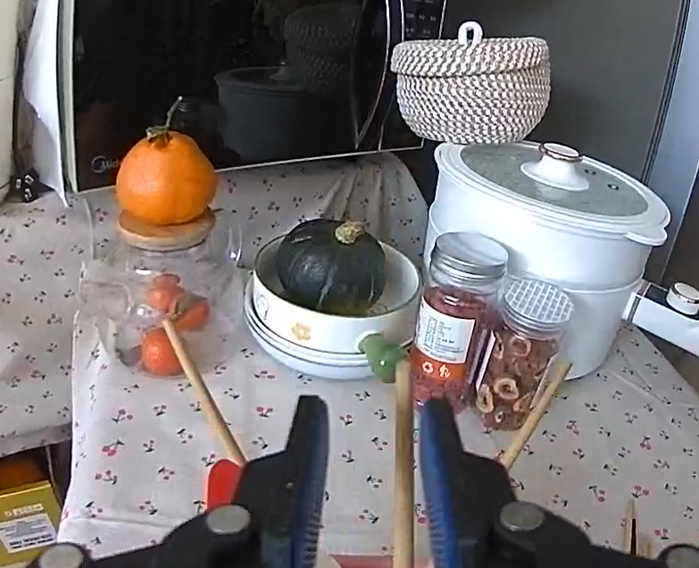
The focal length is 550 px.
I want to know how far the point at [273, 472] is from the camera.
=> Approximately 9.3 centimetres.
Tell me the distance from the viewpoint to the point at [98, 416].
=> Approximately 39.4 centimetres.
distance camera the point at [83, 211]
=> Approximately 52.2 centimetres.
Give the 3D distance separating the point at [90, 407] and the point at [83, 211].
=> Approximately 21.9 centimetres.
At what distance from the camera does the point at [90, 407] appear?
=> Approximately 41.0 centimetres.
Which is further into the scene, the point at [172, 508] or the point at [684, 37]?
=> The point at [684, 37].
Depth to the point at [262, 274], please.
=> Approximately 47.4 centimetres.
